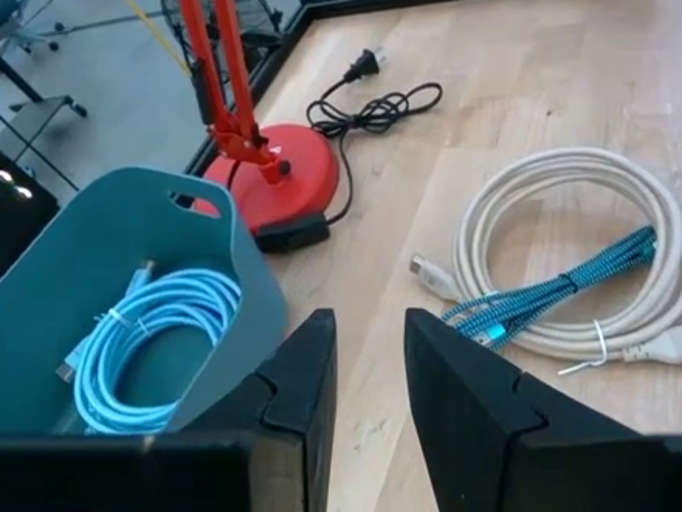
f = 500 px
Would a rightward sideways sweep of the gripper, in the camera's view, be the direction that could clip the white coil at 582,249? yes
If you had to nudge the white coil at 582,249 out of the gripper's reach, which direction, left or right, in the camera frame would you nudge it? right
